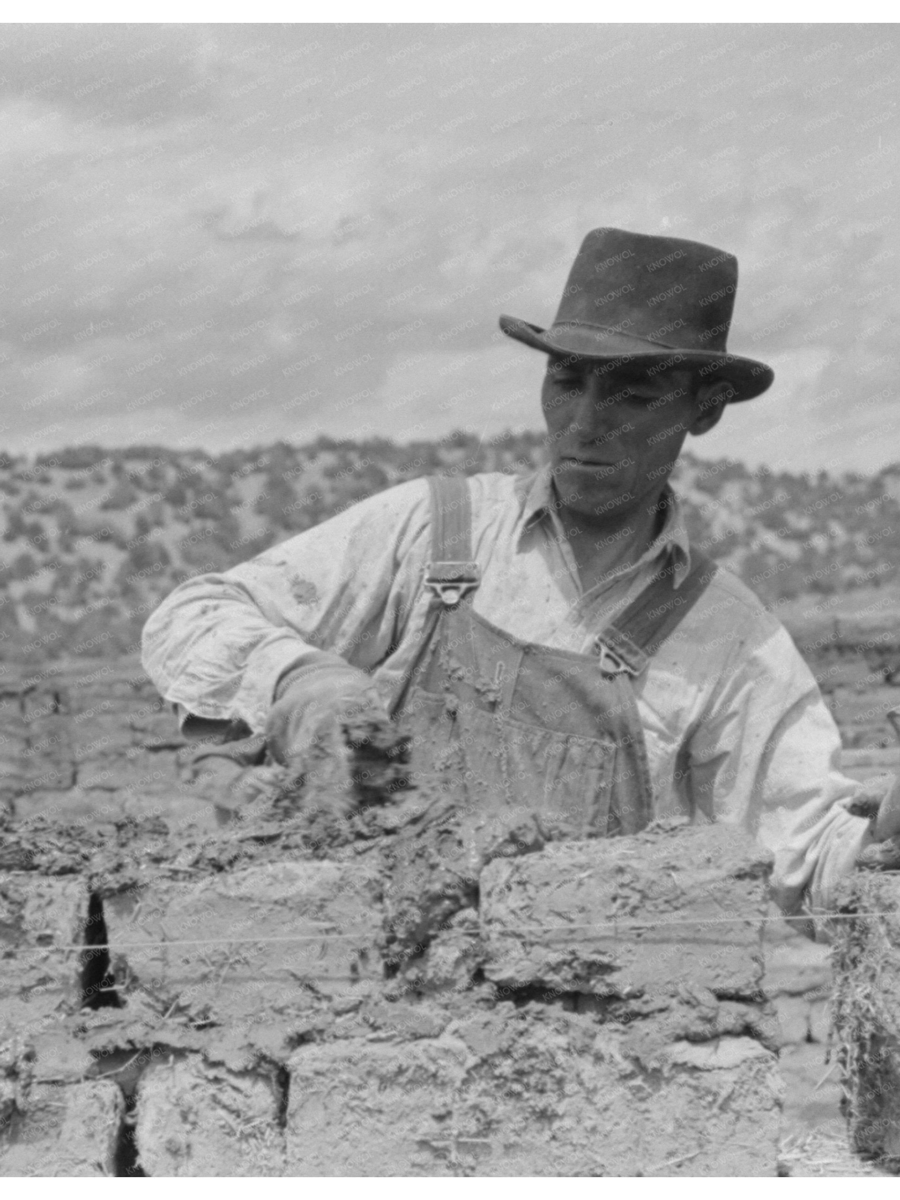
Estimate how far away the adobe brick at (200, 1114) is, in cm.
284.6
